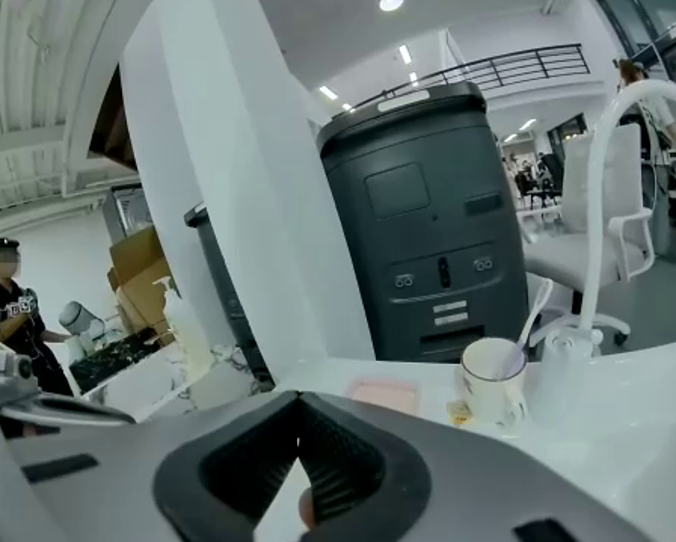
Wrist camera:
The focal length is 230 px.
direct distance the spot at pixel <190, 231>–the spot at pixel <121, 257> (inches) ... 16.0
the spot at pixel <224, 175> depth value (inches) ... 16.5
the spot at pixel <133, 286> distance to camera (inches) ... 38.5
the spot at pixel <291, 354> camera depth (inches) ... 19.9
depth of the spot at pixel <477, 411> (inches) ... 9.8
the spot at pixel <106, 175> z-depth (inches) ... 71.2
depth to the spot at pixel <190, 231> (inches) ... 43.2
camera range to the spot at pixel <121, 257> (inches) ... 34.1
